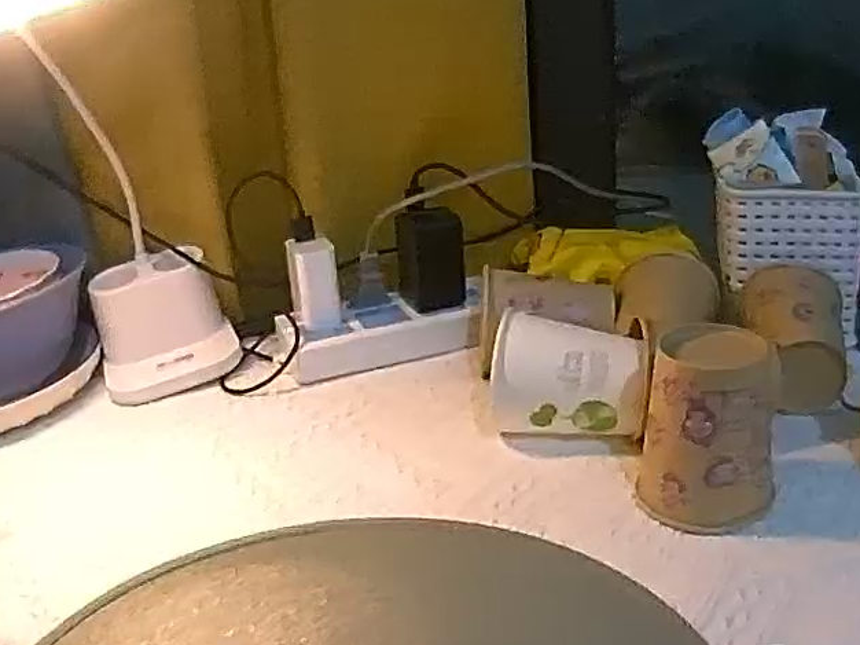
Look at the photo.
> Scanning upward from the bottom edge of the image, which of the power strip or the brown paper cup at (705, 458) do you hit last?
the power strip
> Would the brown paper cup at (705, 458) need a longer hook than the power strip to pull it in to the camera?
no
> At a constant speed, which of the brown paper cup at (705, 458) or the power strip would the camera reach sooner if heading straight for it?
the brown paper cup
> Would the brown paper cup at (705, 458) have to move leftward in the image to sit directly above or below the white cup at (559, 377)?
yes
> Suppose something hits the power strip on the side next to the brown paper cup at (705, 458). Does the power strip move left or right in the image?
left
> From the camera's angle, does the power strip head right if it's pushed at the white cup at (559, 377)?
yes
